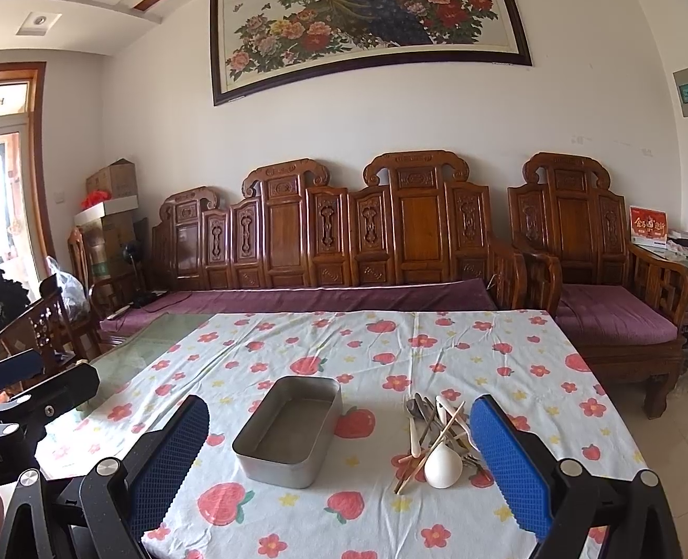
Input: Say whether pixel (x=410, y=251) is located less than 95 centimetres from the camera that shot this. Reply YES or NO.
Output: NO.
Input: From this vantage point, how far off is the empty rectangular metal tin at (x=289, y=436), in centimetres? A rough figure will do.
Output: 48 centimetres.
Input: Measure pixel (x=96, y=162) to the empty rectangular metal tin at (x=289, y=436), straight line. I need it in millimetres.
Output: 2734 millimetres.
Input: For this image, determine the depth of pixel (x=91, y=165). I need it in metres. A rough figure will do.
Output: 1.91 metres.
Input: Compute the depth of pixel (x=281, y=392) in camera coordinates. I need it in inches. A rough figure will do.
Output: 22 inches.
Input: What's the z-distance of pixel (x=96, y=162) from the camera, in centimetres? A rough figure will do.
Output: 195 centimetres.
